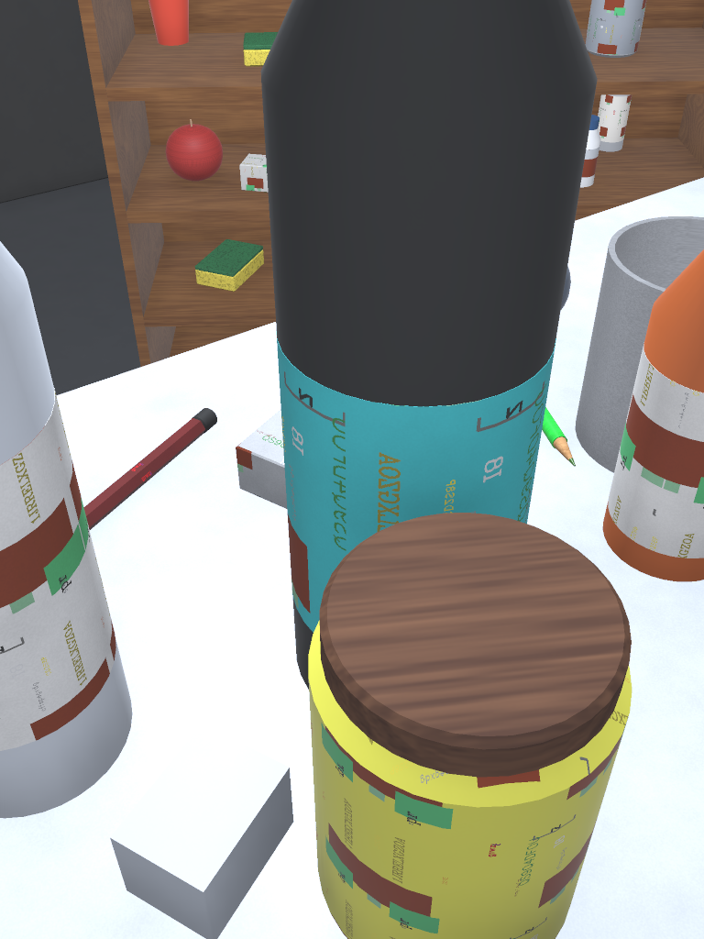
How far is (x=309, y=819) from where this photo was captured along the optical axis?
332mm

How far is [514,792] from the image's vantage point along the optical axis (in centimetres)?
21.8

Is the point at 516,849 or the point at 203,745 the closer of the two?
the point at 516,849

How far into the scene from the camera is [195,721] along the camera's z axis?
0.364 m

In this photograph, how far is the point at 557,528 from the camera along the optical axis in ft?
1.473

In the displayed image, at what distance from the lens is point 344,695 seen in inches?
8.86

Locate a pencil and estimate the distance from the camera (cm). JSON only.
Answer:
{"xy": [148, 467], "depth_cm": 47.2}

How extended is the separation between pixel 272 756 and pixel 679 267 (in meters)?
0.325

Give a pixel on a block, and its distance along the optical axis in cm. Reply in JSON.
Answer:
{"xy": [204, 831], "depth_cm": 29.2}

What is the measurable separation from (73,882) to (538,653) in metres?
0.190

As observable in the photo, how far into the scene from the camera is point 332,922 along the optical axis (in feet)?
0.996

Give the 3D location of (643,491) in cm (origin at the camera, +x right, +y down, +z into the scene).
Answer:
(12.7, 0.9, 40.3)

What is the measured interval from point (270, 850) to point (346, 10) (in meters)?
0.260

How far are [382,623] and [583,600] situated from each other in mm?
53

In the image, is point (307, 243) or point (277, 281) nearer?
point (307, 243)

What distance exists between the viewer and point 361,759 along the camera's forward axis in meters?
0.226

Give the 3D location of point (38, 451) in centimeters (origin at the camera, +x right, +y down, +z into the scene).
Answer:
(-8.8, -0.5, 26.1)

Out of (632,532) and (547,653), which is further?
(632,532)

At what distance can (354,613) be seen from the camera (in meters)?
0.237
